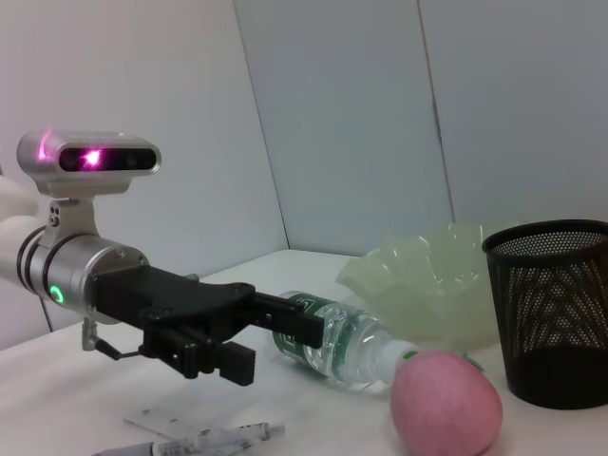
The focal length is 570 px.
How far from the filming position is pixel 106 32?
2.686 feet

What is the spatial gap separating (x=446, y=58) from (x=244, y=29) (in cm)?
41.3

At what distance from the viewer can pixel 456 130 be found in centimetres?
63.9

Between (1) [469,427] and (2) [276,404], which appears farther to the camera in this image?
(2) [276,404]

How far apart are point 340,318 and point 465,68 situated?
0.313 metres

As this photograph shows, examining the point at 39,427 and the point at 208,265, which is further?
the point at 208,265

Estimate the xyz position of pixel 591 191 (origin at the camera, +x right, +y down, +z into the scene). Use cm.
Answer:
(25.9, -3.5, 53.5)

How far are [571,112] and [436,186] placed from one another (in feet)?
0.615

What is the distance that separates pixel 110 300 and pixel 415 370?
0.196 m

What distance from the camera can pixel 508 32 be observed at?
0.556 meters

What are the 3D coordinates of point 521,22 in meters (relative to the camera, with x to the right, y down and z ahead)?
(0.197, -0.193, 0.543)

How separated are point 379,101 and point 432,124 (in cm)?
8.9

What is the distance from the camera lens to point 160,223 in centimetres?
88.2

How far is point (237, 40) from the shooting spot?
3.060 ft

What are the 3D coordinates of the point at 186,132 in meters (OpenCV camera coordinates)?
(-0.192, -0.150, 0.894)

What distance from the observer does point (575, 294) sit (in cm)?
35.3

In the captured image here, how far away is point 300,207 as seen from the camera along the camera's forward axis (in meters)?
0.942

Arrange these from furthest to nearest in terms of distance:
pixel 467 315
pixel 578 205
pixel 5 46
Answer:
pixel 5 46 → pixel 578 205 → pixel 467 315

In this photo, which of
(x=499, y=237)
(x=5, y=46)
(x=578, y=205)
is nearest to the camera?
(x=499, y=237)

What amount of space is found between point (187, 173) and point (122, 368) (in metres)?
0.374

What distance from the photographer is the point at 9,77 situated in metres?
0.756

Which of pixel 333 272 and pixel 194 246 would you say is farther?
pixel 194 246

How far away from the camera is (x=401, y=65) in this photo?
0.677m
